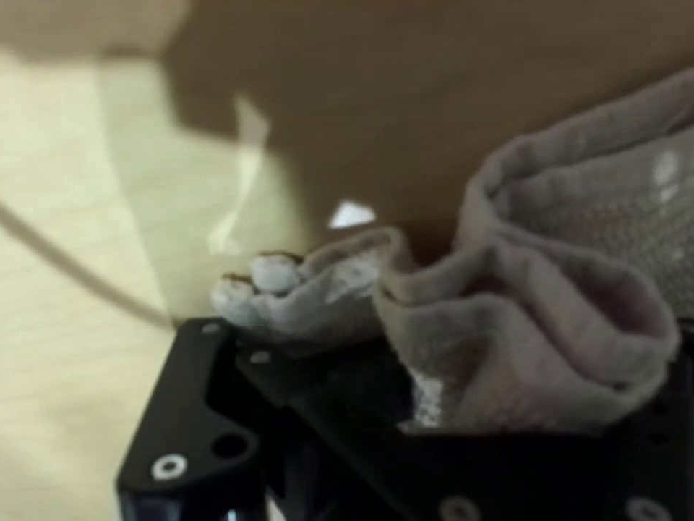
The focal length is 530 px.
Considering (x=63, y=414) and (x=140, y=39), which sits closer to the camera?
(x=140, y=39)

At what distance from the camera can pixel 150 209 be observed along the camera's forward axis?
4.56 inches

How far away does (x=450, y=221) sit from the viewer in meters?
0.125

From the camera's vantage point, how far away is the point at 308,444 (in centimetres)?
9.5

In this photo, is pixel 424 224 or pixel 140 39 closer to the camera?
pixel 140 39

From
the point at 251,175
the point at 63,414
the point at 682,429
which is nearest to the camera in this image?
the point at 682,429

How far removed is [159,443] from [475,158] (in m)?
0.084

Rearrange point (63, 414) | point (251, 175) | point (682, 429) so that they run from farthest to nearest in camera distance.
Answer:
point (63, 414) → point (251, 175) → point (682, 429)

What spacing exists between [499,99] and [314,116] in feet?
0.122

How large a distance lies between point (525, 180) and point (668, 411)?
1.95 inches

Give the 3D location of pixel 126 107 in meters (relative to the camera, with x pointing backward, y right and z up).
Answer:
(-0.101, -0.042, 0.029)

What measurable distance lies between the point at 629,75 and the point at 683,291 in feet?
0.171

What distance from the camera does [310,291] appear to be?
0.122 meters

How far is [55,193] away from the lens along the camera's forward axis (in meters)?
0.111

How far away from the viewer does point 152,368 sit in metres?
0.149

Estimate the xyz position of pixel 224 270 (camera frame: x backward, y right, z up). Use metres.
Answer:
(-0.129, -0.030, -0.002)

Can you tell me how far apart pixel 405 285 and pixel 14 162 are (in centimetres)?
8.4

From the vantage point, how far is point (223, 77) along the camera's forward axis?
9.9 centimetres

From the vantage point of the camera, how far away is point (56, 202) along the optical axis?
112 mm

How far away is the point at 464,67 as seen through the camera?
10.3 cm

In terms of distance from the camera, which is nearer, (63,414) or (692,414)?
(692,414)

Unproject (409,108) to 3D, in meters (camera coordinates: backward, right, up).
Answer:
(-0.106, 0.012, 0.030)

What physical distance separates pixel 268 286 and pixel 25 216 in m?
0.055
